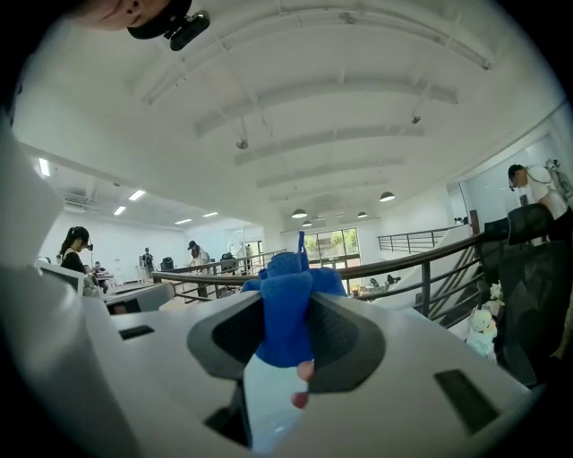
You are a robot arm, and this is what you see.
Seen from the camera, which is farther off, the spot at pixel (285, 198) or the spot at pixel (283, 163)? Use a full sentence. Between the spot at pixel (285, 198) and the spot at pixel (283, 163), the greater distance from the camera belongs to the spot at pixel (285, 198).
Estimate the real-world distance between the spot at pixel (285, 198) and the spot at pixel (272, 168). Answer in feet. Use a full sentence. The distance from the spot at pixel (285, 198) to the spot at pixel (272, 168) is 6 feet.
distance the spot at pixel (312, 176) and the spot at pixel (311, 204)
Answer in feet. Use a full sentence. A straight line from the spot at pixel (312, 176) to the spot at pixel (311, 204) would be 7 feet long.
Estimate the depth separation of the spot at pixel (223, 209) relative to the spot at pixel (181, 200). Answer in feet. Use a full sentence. The camera's distance to the spot at pixel (223, 209) is greater than its distance to the spot at pixel (181, 200) by 4 feet.
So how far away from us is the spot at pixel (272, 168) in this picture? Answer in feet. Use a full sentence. The spot at pixel (272, 168) has a depth from the camera of 13 feet.
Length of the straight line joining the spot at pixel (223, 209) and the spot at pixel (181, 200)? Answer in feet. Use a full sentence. The vector from the spot at pixel (223, 209) to the spot at pixel (181, 200) has a length of 4 feet.
